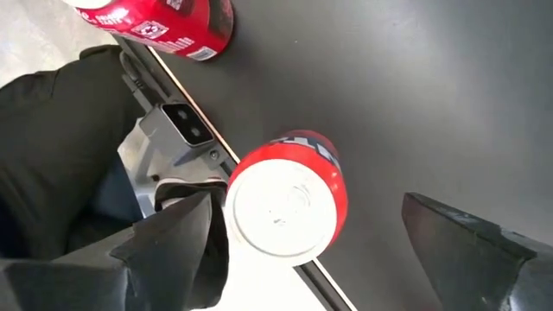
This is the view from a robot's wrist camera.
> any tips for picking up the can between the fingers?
Grip the sides gently, don't crush it.
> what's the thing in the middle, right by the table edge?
It's a red can with a round white end facing the camera.
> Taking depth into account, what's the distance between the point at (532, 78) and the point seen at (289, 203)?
0.22 m
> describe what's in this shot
A wrist or gripper camera looks down at a dark tabletop with two red cans near its edge, with dark gripper fingers at the bottom corners and someone's dark clothing at the left.
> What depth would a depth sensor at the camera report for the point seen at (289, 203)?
0.13 m
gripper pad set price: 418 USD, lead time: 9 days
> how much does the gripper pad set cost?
The gripper pad set costs 418 USD.
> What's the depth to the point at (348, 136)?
0.24 m
